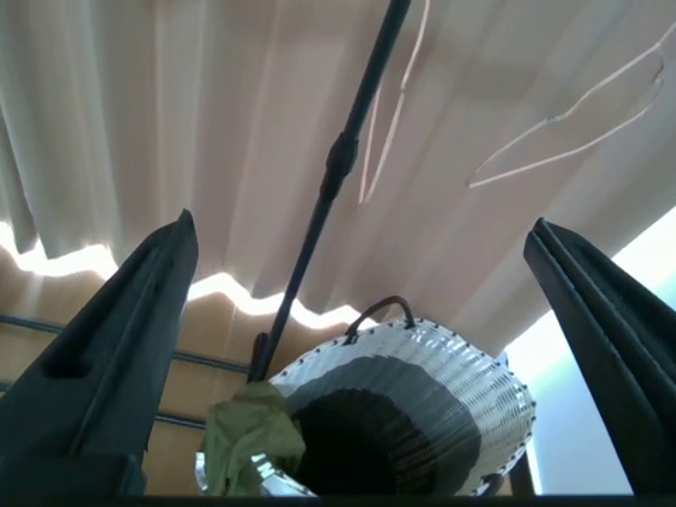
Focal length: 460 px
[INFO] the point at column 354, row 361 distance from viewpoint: 37 in.
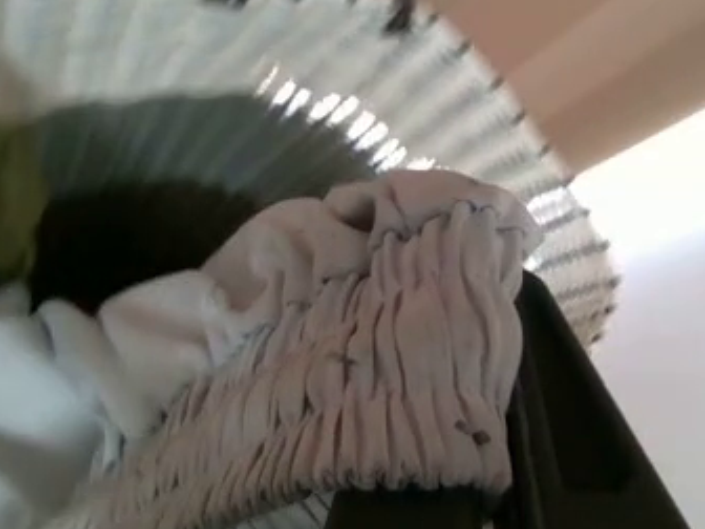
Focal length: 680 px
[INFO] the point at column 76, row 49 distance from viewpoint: 16 in.
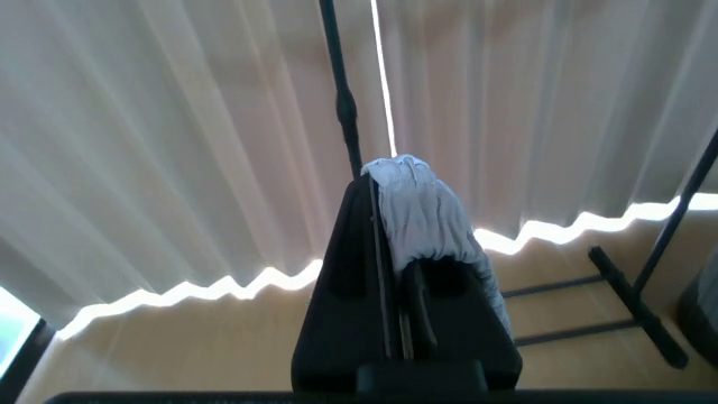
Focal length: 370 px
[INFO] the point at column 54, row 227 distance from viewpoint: 46 in.
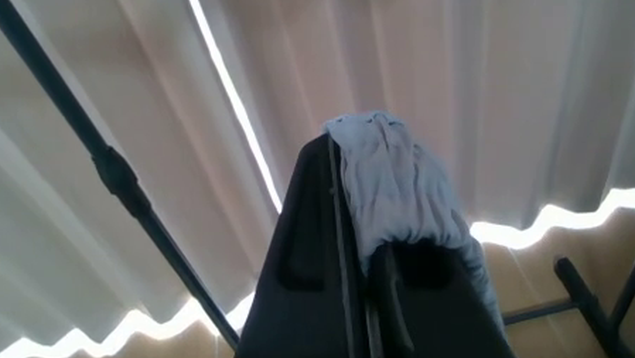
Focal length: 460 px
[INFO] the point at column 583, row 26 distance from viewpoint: 34 in.
